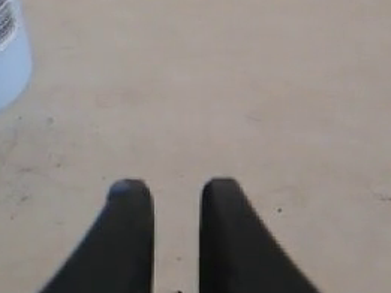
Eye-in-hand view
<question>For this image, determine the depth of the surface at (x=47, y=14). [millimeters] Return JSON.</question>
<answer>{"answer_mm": 470}</answer>
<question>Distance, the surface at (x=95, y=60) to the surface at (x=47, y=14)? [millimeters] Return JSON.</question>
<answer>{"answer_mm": 62}</answer>
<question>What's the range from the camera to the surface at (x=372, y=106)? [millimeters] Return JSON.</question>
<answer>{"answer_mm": 391}</answer>
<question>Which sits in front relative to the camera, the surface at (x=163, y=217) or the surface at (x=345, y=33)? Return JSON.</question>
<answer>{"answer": "surface at (x=163, y=217)"}</answer>
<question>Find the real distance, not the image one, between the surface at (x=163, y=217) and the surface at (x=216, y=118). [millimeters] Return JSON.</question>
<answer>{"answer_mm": 70}</answer>
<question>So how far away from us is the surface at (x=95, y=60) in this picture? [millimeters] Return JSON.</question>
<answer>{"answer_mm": 433}</answer>
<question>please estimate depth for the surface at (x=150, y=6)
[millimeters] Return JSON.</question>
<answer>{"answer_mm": 470}</answer>
